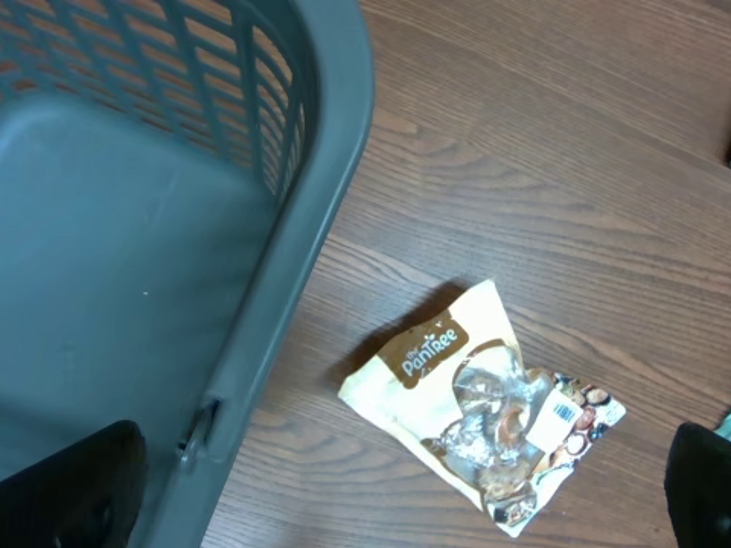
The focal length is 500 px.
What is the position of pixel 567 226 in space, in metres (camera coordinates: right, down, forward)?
(0.192, -0.046, 0.458)

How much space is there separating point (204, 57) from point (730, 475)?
0.287 meters

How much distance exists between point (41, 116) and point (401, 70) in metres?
0.297

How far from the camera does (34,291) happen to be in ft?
1.317

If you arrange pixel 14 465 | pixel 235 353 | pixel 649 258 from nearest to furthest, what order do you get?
pixel 235 353 < pixel 14 465 < pixel 649 258

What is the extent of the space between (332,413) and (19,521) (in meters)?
0.369

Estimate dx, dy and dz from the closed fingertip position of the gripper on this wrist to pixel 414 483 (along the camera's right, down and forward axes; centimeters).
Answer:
(3.8, 14.9, 33.5)

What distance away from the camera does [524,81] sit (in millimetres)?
464

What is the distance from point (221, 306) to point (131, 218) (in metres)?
0.100

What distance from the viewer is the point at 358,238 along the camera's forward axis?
43.9 cm

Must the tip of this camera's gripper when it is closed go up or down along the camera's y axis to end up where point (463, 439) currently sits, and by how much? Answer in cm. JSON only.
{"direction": "down", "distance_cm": 10.4}

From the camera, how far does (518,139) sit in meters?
0.460

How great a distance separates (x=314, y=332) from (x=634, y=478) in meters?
0.332

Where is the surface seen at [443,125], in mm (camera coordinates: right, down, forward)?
(73, -137, 453)

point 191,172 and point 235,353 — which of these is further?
point 191,172

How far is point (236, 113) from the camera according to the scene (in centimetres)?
29.5

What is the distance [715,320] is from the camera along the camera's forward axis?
46.7 centimetres

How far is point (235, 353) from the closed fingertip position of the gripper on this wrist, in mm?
73

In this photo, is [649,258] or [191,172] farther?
[649,258]

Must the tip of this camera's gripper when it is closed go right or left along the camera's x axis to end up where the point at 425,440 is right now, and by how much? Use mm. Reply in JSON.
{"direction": "right", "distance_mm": 45}

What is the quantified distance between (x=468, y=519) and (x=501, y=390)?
124 millimetres

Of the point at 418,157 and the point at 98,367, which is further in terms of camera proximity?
the point at 418,157

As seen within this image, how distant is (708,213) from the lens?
47.4 centimetres

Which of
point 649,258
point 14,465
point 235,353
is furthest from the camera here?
point 649,258

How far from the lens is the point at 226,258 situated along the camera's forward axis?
0.415m

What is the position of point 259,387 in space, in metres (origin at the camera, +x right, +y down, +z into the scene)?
(-0.032, 0.035, 0.155)

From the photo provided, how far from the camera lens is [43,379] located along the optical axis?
39.8 cm
